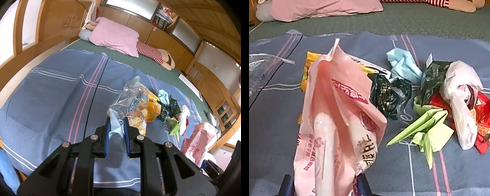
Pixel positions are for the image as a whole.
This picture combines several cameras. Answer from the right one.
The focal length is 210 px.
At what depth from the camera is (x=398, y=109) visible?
31.1 cm

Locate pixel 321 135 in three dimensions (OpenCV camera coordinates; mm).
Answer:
(-23, 18, 97)

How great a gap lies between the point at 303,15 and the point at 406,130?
76.4 centimetres

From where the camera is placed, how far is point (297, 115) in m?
0.33

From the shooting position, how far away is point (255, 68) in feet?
0.73

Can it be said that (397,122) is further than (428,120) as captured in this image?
Yes

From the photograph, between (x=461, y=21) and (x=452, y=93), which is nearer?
(x=452, y=93)

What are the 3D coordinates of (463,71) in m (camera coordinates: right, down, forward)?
(0.138, -0.042, 0.277)

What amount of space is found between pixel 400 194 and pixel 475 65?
0.39 meters

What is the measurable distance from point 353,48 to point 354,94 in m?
0.42

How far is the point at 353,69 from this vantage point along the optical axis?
12.6 centimetres

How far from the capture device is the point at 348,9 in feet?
2.65

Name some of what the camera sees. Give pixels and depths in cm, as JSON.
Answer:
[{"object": "green mat", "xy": [430, 18], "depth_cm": 78.5}, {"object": "pink plastic wrapper", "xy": [332, 152], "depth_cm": 9.6}]

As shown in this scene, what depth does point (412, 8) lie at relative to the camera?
918 mm

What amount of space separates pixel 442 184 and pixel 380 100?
5.82 inches

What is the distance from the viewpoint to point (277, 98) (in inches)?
14.38

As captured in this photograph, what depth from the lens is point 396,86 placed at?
313 millimetres

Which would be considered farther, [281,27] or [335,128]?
[281,27]
